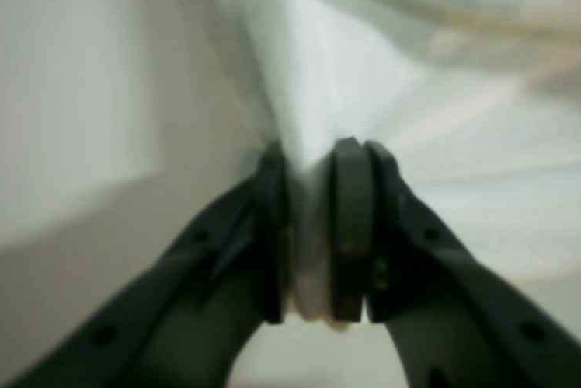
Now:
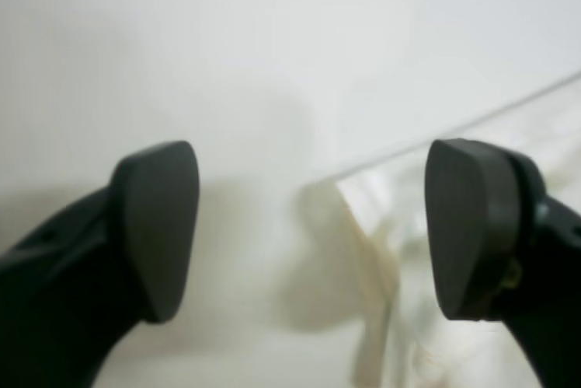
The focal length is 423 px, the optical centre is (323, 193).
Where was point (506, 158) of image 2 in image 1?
on the gripper
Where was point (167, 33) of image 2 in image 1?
out of view
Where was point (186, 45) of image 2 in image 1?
out of view
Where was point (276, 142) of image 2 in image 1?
out of view
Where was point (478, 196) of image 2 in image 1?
on the gripper
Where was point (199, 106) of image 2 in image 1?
out of view
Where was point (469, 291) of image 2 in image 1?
on the gripper
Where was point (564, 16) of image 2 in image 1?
out of view
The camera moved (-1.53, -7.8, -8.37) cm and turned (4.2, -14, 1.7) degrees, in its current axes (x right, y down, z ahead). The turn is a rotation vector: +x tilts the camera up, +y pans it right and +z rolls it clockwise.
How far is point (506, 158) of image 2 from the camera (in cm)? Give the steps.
Same point in image 1: it moves with the camera, so can't triangulate
Estimated depth ≈ 8.2 cm
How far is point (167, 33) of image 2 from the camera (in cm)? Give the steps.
Same point in image 1: out of view, so can't triangulate
Estimated depth ≈ 25.7 cm
